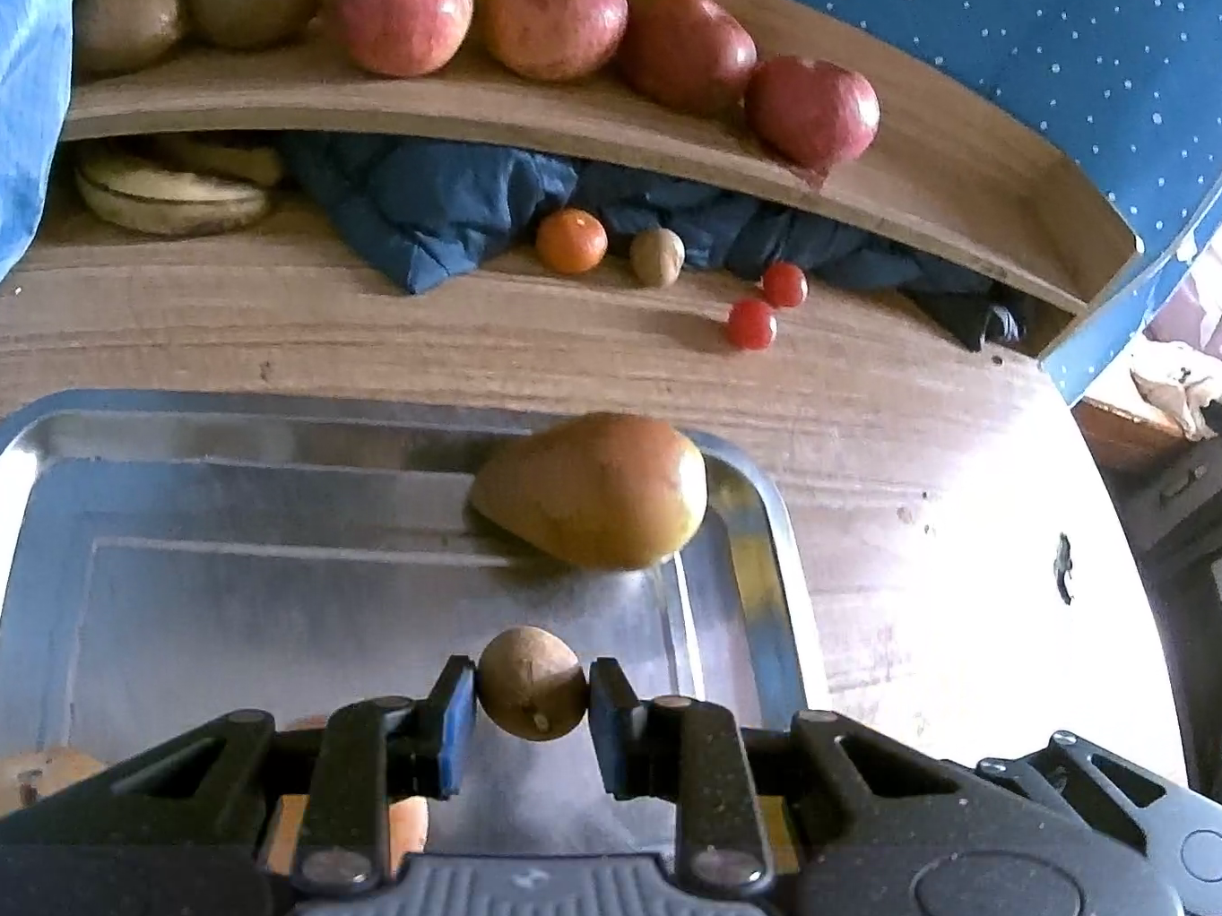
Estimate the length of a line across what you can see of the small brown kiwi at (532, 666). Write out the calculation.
Actual span ≈ 2.6 cm
Edges: (532, 626), (532, 740)
Apparent span = 740 - 626 = 114 px
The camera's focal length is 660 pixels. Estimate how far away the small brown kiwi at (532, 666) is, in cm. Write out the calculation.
Depth = focal length · actual span / apparent span = 660 · 2.6 / 114 = 15.1 cm
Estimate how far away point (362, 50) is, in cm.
22.4
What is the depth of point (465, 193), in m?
0.27
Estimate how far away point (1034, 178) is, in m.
0.36
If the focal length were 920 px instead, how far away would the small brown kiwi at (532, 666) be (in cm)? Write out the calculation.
Depth = focal length · actual span / apparent span = 920 · 2.6 / 114 = 21.0 cm
